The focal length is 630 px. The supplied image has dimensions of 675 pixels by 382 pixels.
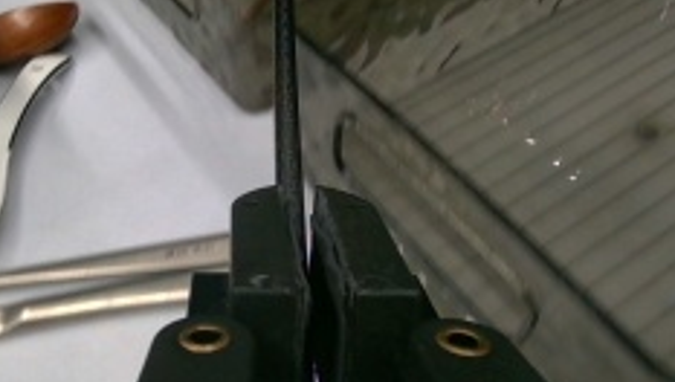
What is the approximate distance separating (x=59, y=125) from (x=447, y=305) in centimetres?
18.7

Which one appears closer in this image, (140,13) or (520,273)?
(520,273)

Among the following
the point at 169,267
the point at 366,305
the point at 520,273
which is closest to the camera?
the point at 366,305

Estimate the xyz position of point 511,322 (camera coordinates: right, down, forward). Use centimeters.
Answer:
(4.6, 3.6, 18.1)

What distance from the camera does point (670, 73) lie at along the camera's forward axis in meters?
0.303

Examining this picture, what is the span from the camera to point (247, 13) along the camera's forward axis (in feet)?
0.772

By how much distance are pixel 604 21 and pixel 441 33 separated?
3.72 inches

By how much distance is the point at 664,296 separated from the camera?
238 mm

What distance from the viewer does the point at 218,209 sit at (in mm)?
251

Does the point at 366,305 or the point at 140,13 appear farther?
the point at 140,13

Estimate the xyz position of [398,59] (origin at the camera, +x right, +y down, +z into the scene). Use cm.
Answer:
(2.4, -5.5, 27.0)

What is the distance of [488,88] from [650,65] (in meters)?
0.074

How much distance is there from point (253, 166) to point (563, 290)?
5.70 inches

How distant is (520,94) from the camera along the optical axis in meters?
0.293

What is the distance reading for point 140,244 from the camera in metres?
0.239

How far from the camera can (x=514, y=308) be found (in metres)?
0.177

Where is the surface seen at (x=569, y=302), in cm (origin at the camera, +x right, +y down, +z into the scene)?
(5.2, 2.6, 15.5)

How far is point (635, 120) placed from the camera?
28.6 cm

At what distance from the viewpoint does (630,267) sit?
0.800 feet

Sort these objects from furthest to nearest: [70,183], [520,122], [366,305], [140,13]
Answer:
[140,13] → [520,122] → [70,183] → [366,305]

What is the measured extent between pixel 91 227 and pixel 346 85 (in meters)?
0.123

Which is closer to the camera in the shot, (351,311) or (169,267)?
(351,311)
